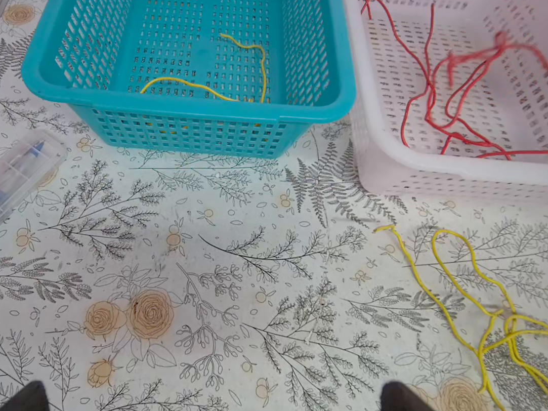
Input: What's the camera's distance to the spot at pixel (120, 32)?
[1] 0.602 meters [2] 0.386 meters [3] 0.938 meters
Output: 2
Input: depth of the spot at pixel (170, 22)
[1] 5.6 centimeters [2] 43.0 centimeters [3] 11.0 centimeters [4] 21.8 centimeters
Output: 2
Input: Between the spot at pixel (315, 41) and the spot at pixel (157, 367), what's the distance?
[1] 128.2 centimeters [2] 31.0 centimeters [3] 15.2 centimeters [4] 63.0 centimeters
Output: 2
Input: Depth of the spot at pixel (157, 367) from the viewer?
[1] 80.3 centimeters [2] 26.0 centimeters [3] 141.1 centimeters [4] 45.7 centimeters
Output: 2
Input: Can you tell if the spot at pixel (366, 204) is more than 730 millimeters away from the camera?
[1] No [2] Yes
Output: 1
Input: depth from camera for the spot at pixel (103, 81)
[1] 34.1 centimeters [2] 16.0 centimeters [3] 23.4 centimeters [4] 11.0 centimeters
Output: 1
